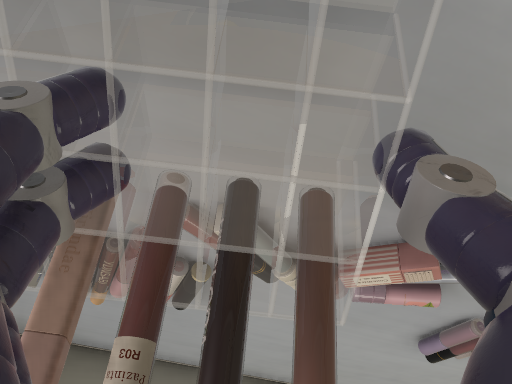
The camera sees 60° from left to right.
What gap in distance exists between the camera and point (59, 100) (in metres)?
0.102

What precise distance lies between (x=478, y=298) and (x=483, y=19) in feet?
0.389

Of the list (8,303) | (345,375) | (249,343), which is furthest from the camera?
(345,375)

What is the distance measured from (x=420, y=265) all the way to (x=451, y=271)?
0.197m

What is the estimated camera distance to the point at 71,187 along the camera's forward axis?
0.114 meters

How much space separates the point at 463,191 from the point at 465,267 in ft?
0.057

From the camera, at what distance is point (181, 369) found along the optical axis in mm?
600

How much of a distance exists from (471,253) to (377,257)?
0.698 feet

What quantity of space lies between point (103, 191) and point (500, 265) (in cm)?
9.8

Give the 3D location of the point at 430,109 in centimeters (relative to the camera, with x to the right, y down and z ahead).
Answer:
(7.9, -3.7, 20.0)

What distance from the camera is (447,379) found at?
1.831ft

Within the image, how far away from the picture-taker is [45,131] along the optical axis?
0.099m

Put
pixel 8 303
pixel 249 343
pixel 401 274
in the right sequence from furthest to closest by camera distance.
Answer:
pixel 249 343 > pixel 401 274 > pixel 8 303

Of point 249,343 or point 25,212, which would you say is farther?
point 249,343

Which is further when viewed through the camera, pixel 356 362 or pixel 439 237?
pixel 356 362

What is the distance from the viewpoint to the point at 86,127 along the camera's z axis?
4.29 inches

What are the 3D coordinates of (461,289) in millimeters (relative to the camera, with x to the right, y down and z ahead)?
(161, 76, 347)

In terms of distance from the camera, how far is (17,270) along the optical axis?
3.64 inches

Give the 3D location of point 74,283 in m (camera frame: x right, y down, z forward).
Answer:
(-0.054, 0.027, 0.131)

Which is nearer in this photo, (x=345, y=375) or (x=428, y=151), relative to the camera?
(x=428, y=151)

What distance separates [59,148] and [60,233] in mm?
23

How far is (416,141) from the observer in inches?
4.62

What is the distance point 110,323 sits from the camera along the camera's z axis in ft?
1.611
